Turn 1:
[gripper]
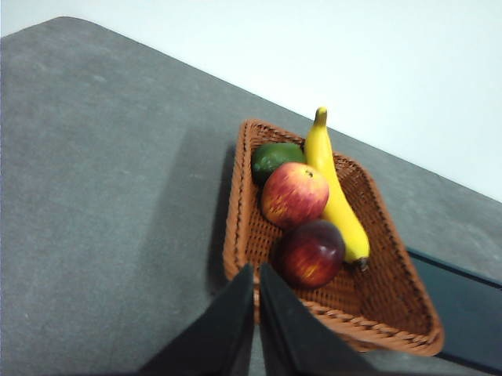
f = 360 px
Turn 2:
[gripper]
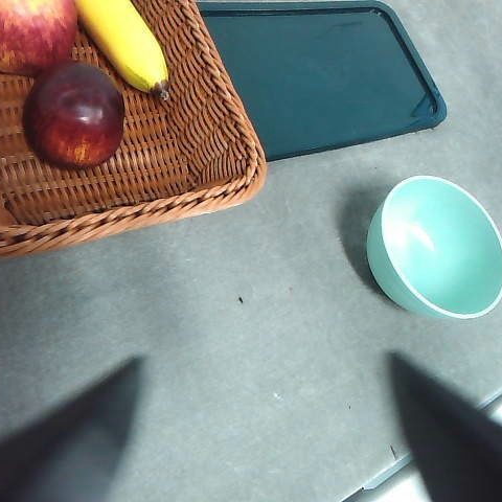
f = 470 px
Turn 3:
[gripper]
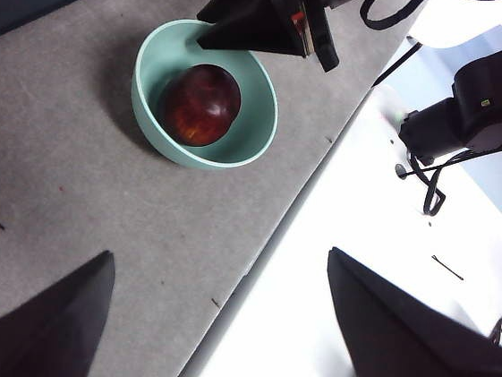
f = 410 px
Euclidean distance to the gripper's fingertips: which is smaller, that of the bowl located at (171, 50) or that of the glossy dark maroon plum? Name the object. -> The glossy dark maroon plum
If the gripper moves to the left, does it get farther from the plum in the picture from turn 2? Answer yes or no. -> No
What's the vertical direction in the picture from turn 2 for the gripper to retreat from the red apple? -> Down
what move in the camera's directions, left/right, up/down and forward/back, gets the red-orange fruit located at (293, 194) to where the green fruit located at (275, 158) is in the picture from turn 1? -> Left: 1.5cm, up: 4.1cm, forward: 5.8cm
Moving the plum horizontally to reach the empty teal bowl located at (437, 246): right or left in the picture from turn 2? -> Right
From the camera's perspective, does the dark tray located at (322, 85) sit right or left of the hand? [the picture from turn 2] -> Right
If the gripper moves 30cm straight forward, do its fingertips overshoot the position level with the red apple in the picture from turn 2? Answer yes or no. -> Yes
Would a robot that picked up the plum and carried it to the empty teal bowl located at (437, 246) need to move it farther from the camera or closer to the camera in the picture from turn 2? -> Farther
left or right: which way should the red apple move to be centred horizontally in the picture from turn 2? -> Right
